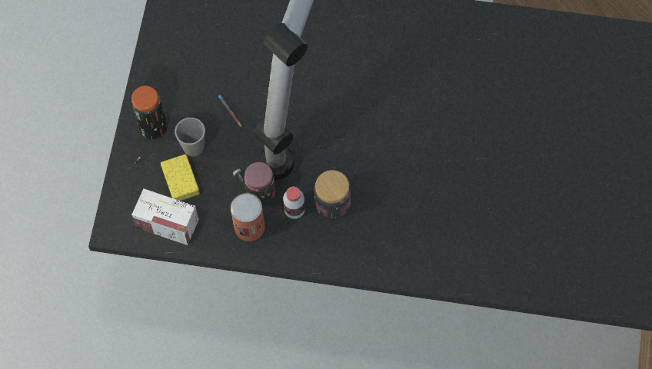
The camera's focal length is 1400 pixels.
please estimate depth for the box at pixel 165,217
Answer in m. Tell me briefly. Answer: Around 2.99 m.
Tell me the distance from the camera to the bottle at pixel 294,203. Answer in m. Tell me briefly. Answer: 3.00 m from the camera.
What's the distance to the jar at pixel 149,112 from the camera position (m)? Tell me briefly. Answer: 3.03 m.
